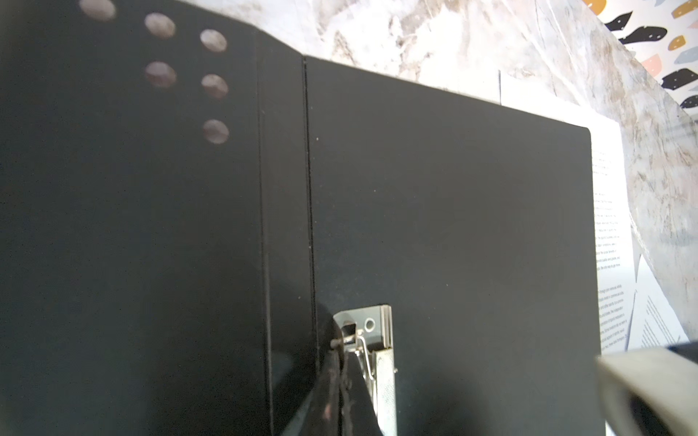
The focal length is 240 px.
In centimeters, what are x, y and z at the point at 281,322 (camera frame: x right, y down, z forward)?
(-2.4, 3.3, 9.2)

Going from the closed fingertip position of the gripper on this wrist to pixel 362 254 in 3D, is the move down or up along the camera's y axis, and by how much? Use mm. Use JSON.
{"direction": "up", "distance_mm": 40}

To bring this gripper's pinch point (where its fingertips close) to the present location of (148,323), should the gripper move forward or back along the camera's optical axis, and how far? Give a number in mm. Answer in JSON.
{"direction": "back", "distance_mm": 20}

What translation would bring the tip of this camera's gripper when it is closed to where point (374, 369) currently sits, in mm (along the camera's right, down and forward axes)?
(14, 6, 12)

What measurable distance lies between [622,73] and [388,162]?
1.178 ft

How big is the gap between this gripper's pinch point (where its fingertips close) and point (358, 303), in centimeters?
2.5

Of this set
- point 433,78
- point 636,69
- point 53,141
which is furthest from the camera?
point 636,69

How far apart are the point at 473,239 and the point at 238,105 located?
134mm

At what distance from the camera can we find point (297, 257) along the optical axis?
96 millimetres

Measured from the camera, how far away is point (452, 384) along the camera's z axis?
0.13m

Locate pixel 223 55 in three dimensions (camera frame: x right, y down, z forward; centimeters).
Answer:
(-4.4, -5.8, 8.8)

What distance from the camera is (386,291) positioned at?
0.371 feet

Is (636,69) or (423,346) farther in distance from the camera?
(636,69)

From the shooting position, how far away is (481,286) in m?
0.14

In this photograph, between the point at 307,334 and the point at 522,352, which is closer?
the point at 307,334

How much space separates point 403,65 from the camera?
13.1 cm

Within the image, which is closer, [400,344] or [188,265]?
[188,265]

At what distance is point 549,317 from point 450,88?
0.16m

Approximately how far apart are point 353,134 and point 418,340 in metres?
0.10

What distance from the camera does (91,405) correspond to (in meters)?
0.07

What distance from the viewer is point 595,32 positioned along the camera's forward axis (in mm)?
251

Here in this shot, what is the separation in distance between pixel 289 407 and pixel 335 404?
3.4 cm

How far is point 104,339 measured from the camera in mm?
70

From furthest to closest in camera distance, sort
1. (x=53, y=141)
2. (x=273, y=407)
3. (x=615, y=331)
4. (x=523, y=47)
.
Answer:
(x=615, y=331) > (x=523, y=47) > (x=273, y=407) > (x=53, y=141)

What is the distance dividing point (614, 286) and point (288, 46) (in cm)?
33.2

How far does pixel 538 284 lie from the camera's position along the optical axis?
0.17 meters

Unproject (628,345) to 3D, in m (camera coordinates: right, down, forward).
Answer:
(0.276, 0.105, 0.236)
